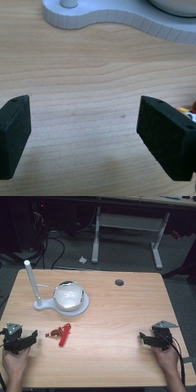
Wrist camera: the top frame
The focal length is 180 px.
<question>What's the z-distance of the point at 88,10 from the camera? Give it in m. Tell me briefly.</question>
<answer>0.191 metres.</answer>
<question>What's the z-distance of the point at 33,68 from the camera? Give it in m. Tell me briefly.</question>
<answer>0.150 metres.</answer>
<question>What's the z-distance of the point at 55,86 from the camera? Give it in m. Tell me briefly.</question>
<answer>0.145 metres.</answer>
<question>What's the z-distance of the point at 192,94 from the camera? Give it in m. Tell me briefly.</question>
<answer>0.172 metres.</answer>
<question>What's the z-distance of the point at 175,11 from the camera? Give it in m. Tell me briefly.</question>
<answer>0.210 metres.</answer>
